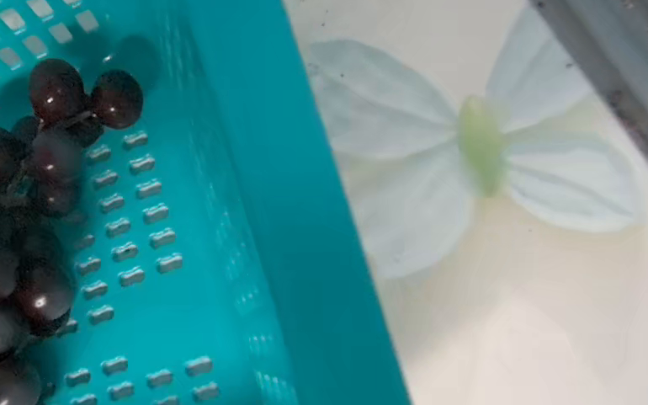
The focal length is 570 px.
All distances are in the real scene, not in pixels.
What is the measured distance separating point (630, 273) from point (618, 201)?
22 mm

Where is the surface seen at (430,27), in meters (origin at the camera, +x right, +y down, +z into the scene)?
(0.033, -0.055, 0.216)

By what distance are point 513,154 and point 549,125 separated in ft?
0.046

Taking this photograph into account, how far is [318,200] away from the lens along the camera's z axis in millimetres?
95

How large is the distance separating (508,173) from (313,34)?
0.262ft

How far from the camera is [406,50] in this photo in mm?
215

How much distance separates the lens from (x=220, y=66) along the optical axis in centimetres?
9.8

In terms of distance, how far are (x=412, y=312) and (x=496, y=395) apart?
0.117ft

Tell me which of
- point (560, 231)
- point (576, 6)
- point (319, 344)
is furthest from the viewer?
point (576, 6)

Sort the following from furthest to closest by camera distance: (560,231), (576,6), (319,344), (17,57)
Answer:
(576,6) > (560,231) > (17,57) > (319,344)

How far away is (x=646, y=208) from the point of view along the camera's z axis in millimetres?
209

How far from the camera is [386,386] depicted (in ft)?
0.295

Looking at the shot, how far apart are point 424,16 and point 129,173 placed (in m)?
0.115

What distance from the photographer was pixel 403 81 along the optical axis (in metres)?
0.213

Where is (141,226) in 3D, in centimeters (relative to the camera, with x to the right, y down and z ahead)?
(-6.6, 0.8, 19.7)

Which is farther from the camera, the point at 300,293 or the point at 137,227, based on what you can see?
the point at 137,227

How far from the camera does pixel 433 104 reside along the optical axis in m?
0.212

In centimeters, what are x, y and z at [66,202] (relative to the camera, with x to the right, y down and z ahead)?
(-8.8, 0.0, 18.2)

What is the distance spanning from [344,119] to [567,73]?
2.83 inches

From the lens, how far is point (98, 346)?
0.625 ft

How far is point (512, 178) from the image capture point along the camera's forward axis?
0.209m

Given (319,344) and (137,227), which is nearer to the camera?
(319,344)
